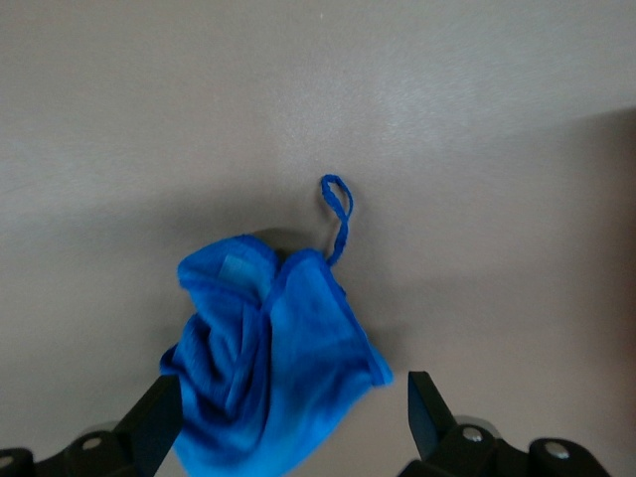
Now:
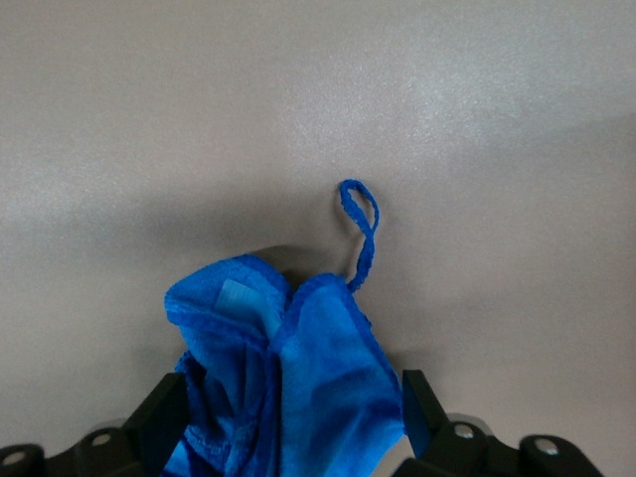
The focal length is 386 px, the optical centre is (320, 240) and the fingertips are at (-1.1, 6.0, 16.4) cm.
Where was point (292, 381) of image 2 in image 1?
[280, 335]
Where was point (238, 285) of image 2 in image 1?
[238, 259]
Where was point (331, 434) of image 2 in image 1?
[311, 381]
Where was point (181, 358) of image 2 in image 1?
[188, 320]
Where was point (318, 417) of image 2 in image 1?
[301, 366]
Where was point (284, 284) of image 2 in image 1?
[274, 258]
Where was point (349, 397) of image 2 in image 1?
[326, 352]
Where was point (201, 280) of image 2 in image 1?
[207, 255]
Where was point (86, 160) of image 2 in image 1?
[111, 155]
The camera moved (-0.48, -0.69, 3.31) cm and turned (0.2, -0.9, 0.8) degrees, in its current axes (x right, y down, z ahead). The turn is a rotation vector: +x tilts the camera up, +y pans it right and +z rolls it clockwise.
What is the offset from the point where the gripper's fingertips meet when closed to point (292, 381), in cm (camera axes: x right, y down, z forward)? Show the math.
Same point in image 1: (280, 335)
Lens distortion: small
Corrected for the turn = (280, 335) rotated by (-0.2, 0.9, -0.8) degrees = (287, 337)
Parallax in y = 337 - 381 = -44 px
Pixels from centre = 337 - 240 = 97 px
Depth = (focal length * move down - pixels from centre * move ahead) / parallax = (386 * (-0.69) - 97 * 3.31) / (-44) = (-266.34 - 321.07) / (-44) = -587.41 / (-44) = 13.4 cm
Right of the camera = (x - centre x) * depth / focal length = (292 - 320) * 13.4 / 386 = -1.0 cm
Down from the camera = (y - centre y) * depth / focal length = (381 - 240) * 13.4 / 386 = 4.9 cm
Offset = (right, down, depth) - fingertips = (-1.0, 4.9, 13.4) - (-1.1, 6.0, 16.4) = (0.1, -1.1, -3.0) cm
Between the fingers? maybe
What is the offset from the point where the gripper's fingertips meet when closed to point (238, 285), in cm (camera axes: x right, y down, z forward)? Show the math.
Same point in image 1: (238, 259)
Lens distortion: small
Corrected for the turn = (238, 259) rotated by (-0.2, 0.9, -0.8) degrees = (245, 261)
Parallax in y = 261 - 285 = -24 px
Pixels from centre = 261 - 240 = 21 px
Depth = (focal length * move down - pixels from centre * move ahead) / parallax = (386 * (-0.69) - 21 * 3.31) / (-24) = (-266.34 - 69.51) / (-24) = -335.85 / (-24) = 14.0 cm
Right of the camera = (x - centre x) * depth / focal length = (238 - 320) * 14.0 / 386 = -3.0 cm
Down from the camera = (y - centre y) * depth / focal length = (285 - 240) * 14.0 / 386 = 1.6 cm
Offset = (right, down, depth) - fingertips = (-3.0, 1.6, 14.0) - (-1.1, 6.0, 16.4) = (-1.9, -4.4, -2.4) cm
Between the fingers? no
